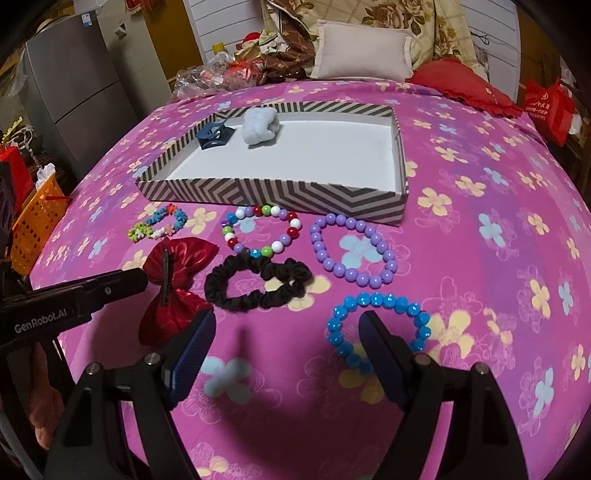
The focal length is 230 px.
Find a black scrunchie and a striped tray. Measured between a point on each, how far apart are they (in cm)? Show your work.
Black scrunchie: at (294, 274), depth ≈ 15.9 cm
Striped tray: at (362, 202), depth ≈ 17.0 cm
Difference in the image plane ≈ 7.8 cm
Depth difference = 17.0 - 15.9 = 1.1 cm
Straight-line distance = √(difference in the image plane² + depth difference²) = √(7.8² + 1.1²) = 7.9 cm
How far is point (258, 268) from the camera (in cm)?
17.5
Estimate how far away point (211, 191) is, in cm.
22.1
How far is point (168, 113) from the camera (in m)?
0.635
